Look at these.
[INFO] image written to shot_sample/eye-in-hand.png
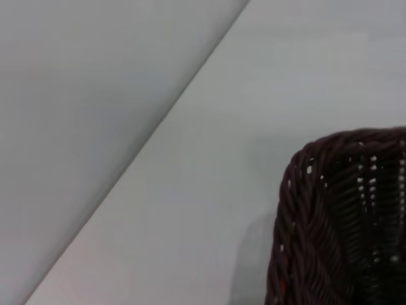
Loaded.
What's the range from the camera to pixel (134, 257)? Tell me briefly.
In this image, the depth of pixel (134, 257) is roughly 11.9 in.
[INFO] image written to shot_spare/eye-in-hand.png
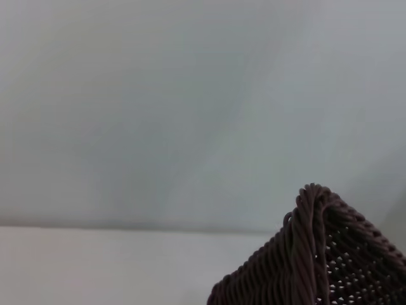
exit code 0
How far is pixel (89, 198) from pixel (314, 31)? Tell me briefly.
The distance from pixel (89, 198) to pixel (314, 31) is 12.6 in.
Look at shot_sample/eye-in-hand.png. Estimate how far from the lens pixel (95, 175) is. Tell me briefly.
Pixel (95, 175) has a depth from the camera of 13.5 in.
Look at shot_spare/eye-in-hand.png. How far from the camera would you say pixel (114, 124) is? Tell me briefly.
Pixel (114, 124) is at a depth of 15.3 in.
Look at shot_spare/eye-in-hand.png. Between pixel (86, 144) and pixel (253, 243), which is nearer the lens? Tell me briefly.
Between pixel (86, 144) and pixel (253, 243), the nearer to the camera turns out to be pixel (86, 144).
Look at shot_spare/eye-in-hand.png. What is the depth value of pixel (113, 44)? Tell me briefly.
The depth of pixel (113, 44) is 13.3 in.
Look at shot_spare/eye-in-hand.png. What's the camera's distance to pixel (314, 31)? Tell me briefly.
Pixel (314, 31) sits 17.6 in from the camera.
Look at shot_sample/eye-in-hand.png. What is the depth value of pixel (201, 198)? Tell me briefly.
From the lens, pixel (201, 198) is about 12.7 in away.
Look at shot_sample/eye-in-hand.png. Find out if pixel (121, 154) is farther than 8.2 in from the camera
Yes.
